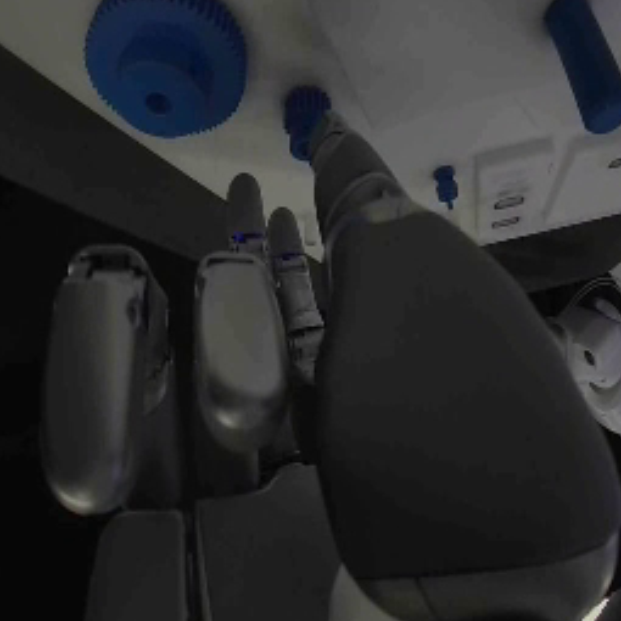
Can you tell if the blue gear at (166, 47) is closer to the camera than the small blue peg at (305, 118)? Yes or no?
yes
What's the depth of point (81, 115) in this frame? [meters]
0.133 m
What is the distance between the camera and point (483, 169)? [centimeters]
17.3 cm
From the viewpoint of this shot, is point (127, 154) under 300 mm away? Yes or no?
yes
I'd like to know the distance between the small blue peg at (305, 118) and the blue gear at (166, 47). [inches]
2.4 in
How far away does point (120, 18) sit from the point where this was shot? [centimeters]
8.0 cm
